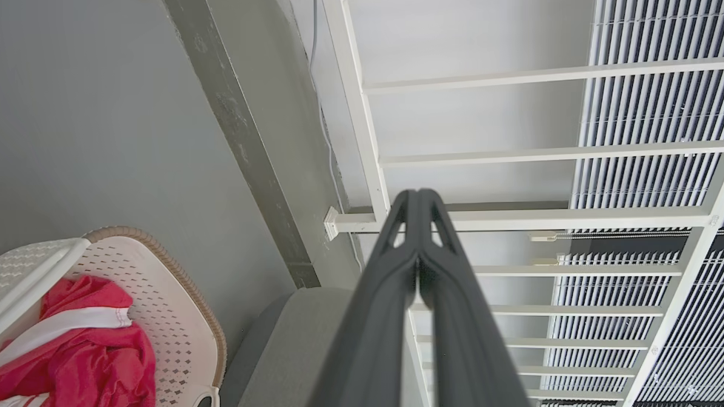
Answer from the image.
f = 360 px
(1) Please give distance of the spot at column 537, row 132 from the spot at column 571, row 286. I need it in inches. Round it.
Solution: 19 inches
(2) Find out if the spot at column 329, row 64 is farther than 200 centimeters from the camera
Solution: no
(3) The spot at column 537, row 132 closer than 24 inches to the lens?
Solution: no
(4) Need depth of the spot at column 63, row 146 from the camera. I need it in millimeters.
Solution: 463 millimeters
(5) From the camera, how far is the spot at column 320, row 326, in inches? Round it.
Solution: 27 inches
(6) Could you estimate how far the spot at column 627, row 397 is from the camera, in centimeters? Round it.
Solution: 123 centimeters
